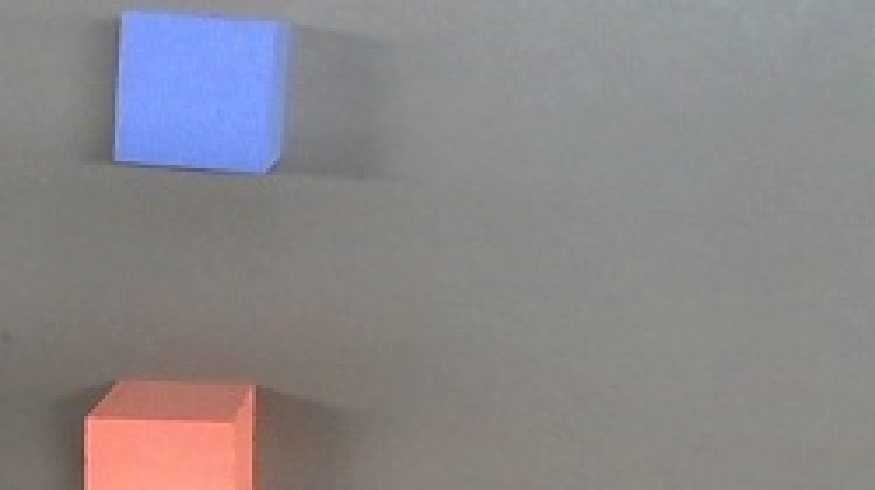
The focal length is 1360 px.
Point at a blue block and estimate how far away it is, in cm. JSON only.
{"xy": [204, 78], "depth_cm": 52.8}
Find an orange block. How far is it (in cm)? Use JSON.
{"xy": [162, 442], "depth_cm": 55.9}
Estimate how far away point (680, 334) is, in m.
0.61
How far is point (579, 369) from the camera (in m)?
0.61
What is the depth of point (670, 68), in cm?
58.8
